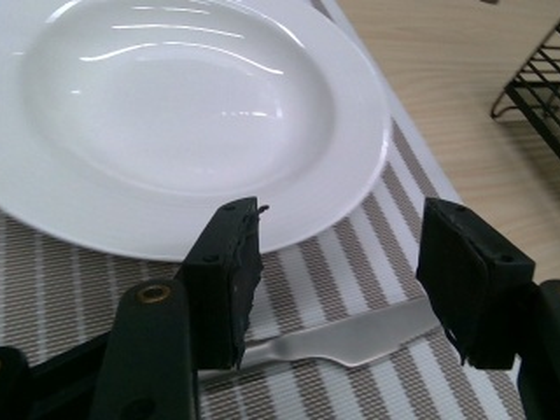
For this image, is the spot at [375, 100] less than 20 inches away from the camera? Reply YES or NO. YES.
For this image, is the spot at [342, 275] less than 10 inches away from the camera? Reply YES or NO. YES.
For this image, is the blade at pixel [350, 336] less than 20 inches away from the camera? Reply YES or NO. YES.
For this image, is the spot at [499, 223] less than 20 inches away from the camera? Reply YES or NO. YES.
